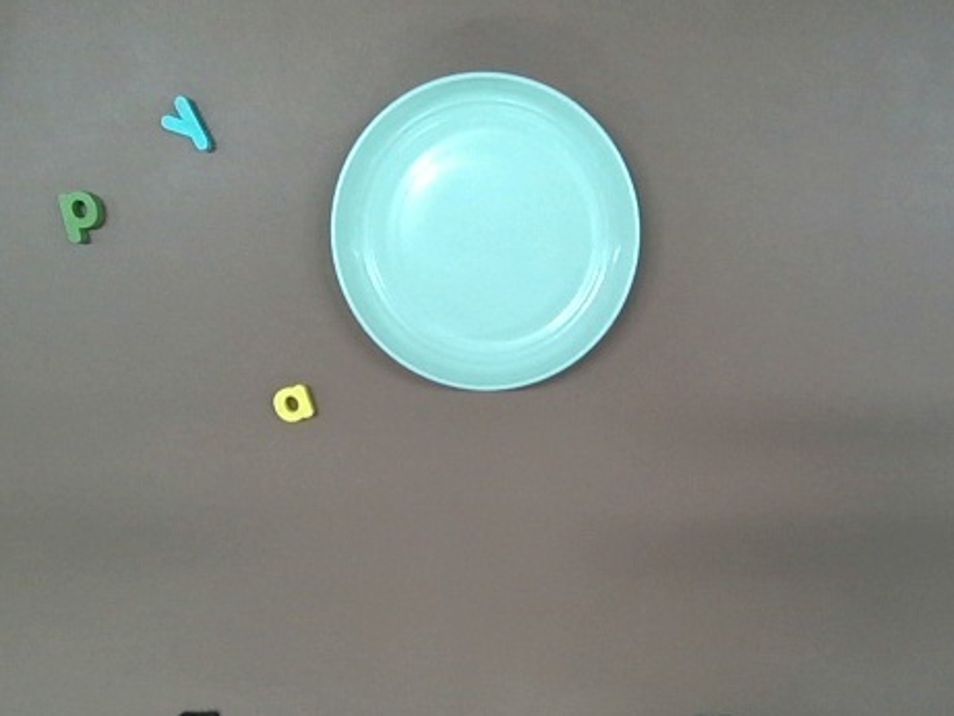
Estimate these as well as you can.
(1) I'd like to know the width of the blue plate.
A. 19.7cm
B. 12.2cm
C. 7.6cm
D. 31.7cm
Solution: A
